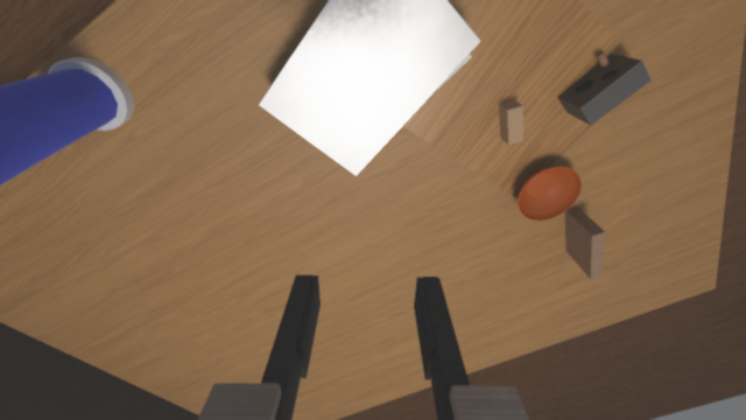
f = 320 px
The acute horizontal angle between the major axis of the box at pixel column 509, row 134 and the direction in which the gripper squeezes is 73°.
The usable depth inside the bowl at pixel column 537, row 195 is 3 centimetres.
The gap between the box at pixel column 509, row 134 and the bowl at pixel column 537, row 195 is 7 centimetres.
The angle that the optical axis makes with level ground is 56°.
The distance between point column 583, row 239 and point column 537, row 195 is 11 centimetres.
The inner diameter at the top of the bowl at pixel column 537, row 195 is 10 centimetres.
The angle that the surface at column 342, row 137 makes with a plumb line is 90°.
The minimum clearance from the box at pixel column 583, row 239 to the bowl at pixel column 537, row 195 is 3 centimetres.
